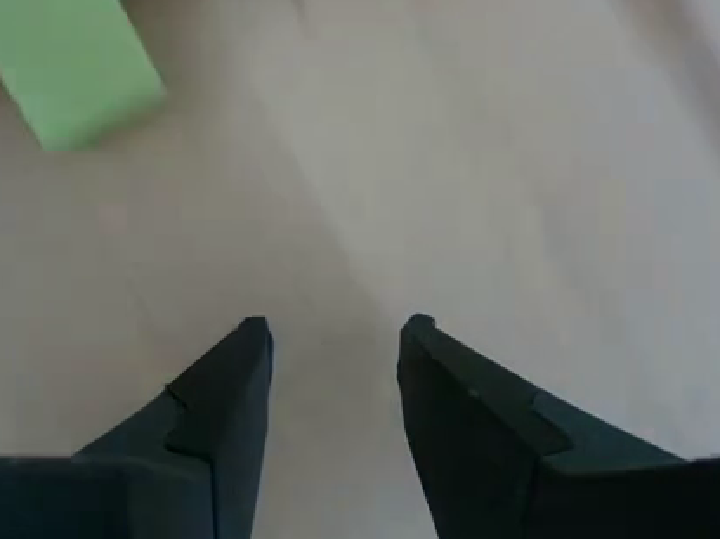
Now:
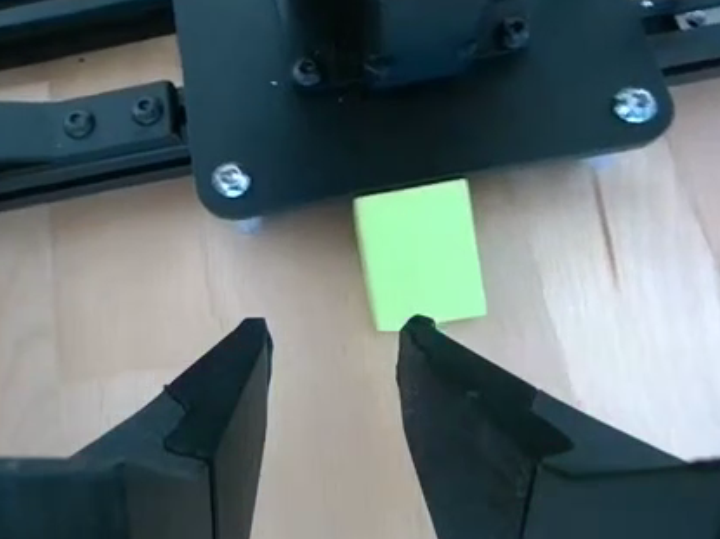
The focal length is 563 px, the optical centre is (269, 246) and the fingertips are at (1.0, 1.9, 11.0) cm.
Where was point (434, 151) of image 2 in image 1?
out of view
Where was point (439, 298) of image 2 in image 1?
[102, 87]
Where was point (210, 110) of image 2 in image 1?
out of view
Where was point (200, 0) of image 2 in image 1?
out of view
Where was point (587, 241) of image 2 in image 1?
out of view
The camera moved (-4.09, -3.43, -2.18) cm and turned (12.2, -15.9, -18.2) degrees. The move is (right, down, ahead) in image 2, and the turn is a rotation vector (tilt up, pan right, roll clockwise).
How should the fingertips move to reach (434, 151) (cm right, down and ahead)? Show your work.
Same point in image 1: out of view, so can't triangulate
Estimated depth ≈ 14.9 cm
Right of the camera = (x - centre x) × depth / focal length = (434 - 269) × 14.9 / 563 = 4.4 cm
Down from the camera = (y - centre y) × depth / focal length = (151 - 246) × 14.9 / 563 = -2.5 cm
From the fingertips = (right, down, depth) - fingertips = (4.4, -2.5, 14.9) - (1.0, 1.9, 11.0) = (3.4, -4.4, 3.9) cm
Would closing now pinch that exact spot? no
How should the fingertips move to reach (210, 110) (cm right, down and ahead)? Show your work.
Same point in image 1: out of view, so can't triangulate
Estimated depth ≈ 16.0 cm
Right of the camera = (x - centre x) × depth / focal length = (210 - 269) × 16.0 / 563 = -1.7 cm
Down from the camera = (y - centre y) × depth / focal length = (110 - 246) × 16.0 / 563 = -3.9 cm
From the fingertips = (right, down, depth) - fingertips = (-1.7, -3.9, 16.0) - (1.0, 1.9, 11.0) = (-2.7, -5.8, 5.0) cm
Would closing now pinch that exact spot? no
